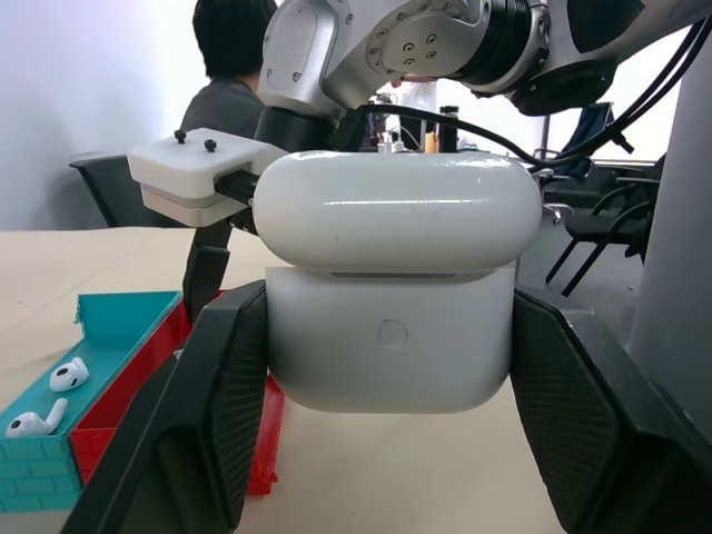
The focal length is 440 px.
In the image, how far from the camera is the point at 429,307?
83mm

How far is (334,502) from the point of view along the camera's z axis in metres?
0.220

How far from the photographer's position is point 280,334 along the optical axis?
0.286ft

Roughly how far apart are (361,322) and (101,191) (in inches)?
40.40

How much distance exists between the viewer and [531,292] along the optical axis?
9.0 centimetres

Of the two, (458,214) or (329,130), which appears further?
(329,130)

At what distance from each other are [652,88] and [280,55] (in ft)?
0.825

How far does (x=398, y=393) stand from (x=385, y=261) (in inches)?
1.06

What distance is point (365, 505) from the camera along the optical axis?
21.8 cm

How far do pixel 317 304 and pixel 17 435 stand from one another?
258 millimetres

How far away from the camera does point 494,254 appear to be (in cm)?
7.7

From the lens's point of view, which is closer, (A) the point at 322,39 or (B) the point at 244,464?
(B) the point at 244,464

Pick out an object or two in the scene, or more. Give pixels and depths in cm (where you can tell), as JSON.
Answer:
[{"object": "case", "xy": [391, 284], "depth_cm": 8.4}, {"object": "person", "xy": [228, 66]}]

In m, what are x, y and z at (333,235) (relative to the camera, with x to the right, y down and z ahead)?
(-0.003, -0.006, 0.077)

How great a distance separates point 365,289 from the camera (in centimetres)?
8.4

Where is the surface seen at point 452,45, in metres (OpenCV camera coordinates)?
(0.059, -0.132, 0.253)

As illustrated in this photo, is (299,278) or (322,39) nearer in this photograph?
(299,278)

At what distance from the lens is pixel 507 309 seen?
0.086 meters
